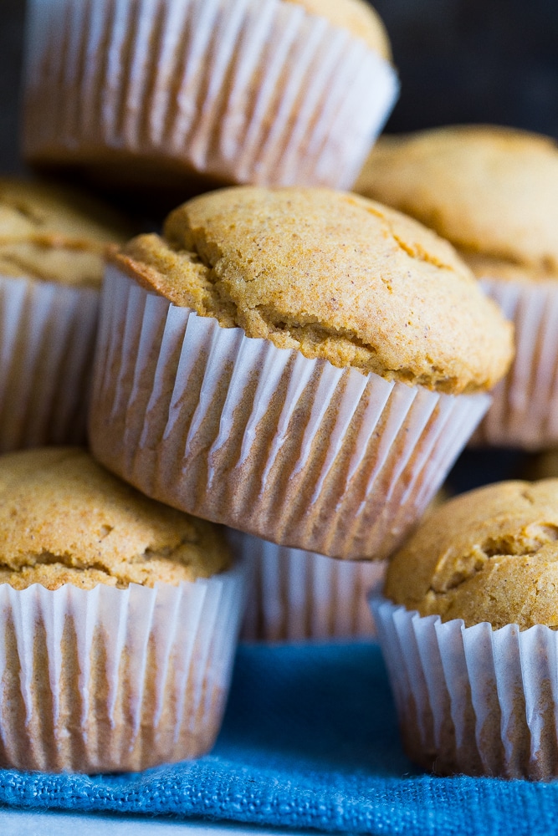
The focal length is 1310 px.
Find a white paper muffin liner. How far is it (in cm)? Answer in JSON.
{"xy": [267, 430], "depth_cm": 21.7}
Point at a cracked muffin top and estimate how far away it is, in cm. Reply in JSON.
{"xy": [329, 283], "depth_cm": 21.2}
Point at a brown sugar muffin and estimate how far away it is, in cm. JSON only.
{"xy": [294, 368], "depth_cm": 21.1}
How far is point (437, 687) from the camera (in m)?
0.219
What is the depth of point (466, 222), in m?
0.265
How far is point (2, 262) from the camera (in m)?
0.252
